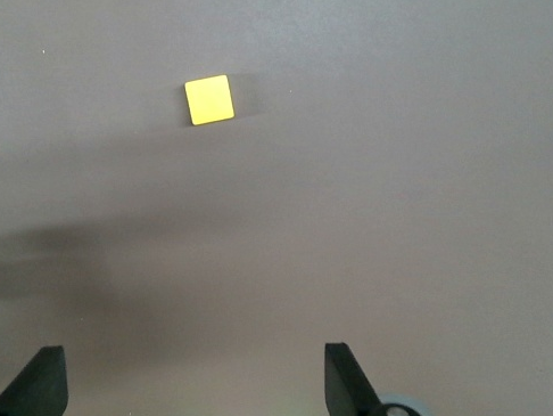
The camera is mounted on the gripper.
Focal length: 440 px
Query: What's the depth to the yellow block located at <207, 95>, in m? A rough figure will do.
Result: 0.52m
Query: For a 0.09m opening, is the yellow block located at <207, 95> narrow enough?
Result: Yes
